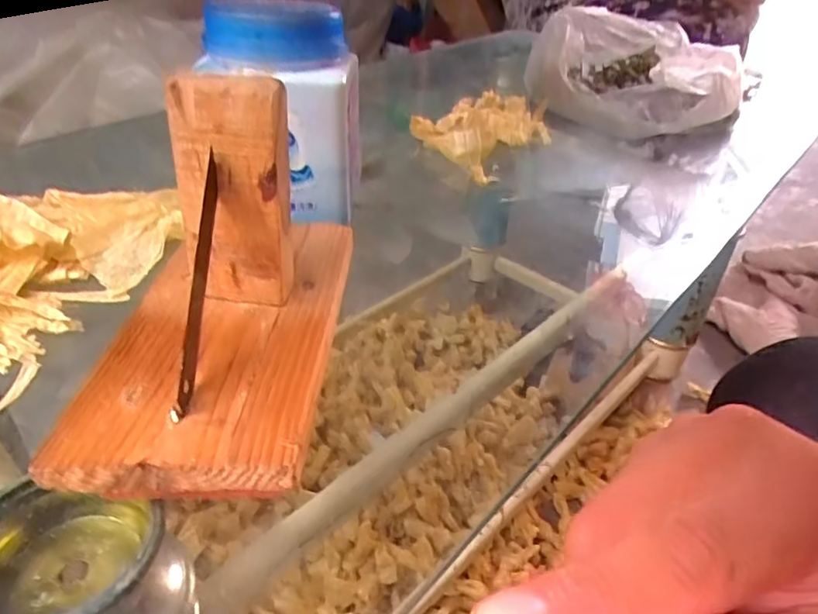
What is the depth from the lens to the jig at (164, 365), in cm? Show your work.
Edge pixels: (274, 78), (123, 497)
Actual size across the view ~ 17.2 cm
Size in the image = sqrt((274 - 123)**2 + (497 - 78)**2) = 445 px
Focal length ~ 600 px
Distance from the camera = focal length * actual size / size in the image = 600 * 17.2 / 445 = 23.2 cm
